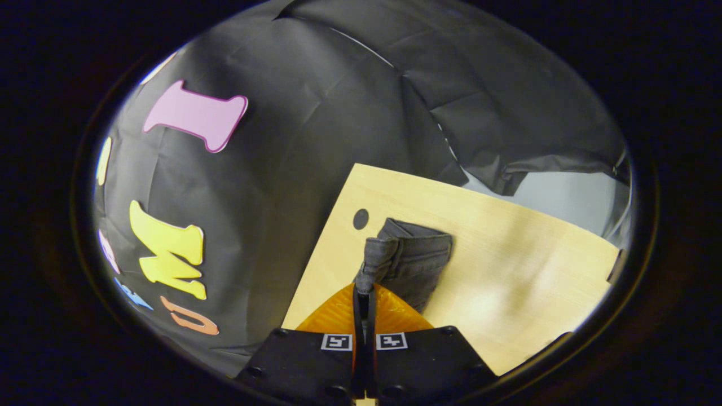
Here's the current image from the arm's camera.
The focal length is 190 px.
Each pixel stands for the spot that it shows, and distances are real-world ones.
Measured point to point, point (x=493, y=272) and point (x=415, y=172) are 54.9 centimeters apart.
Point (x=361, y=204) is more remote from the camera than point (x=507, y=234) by 28.5 centimeters.
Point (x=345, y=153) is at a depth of 52.1 centimeters.
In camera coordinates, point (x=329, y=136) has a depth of 47.1 centimeters.
